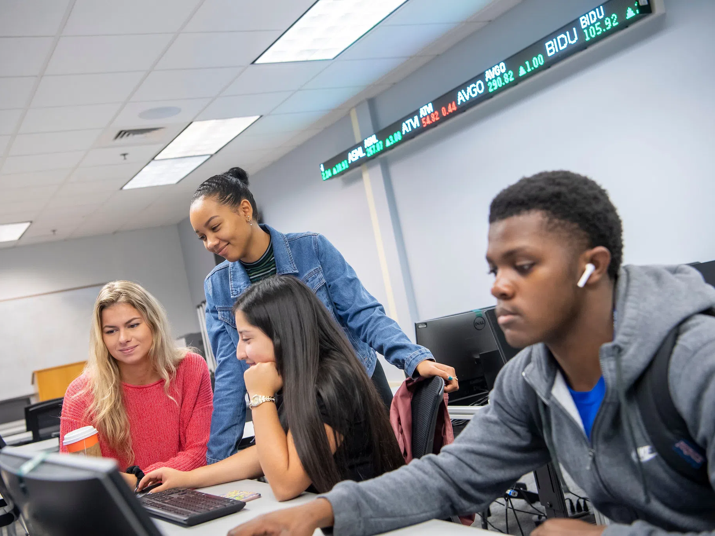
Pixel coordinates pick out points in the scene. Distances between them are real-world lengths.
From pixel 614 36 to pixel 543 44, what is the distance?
379 millimetres

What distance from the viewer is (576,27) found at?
355 cm

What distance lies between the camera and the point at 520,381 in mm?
1079

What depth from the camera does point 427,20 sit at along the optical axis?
4009 mm

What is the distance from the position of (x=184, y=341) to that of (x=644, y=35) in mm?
5495

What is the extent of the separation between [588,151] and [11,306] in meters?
7.31

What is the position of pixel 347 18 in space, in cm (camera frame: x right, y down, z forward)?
(-6, -142, 379)

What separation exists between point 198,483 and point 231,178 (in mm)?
919

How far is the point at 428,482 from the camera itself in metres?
1.08

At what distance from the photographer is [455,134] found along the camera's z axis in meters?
4.75

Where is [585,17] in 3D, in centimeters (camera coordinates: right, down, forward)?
(119, -130, 350)

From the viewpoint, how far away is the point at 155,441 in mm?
2031

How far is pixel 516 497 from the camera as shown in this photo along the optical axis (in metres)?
3.18

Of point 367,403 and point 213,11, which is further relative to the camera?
point 213,11

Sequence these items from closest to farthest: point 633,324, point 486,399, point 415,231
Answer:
point 633,324, point 486,399, point 415,231

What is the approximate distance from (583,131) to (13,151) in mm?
3941

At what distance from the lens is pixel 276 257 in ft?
6.86

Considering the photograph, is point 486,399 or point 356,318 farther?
point 486,399

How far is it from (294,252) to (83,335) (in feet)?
24.8

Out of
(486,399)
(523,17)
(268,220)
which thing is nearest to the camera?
(486,399)

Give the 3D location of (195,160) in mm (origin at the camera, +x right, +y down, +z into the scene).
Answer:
(-1508, -1005, 6178)

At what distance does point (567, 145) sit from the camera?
3.95 m
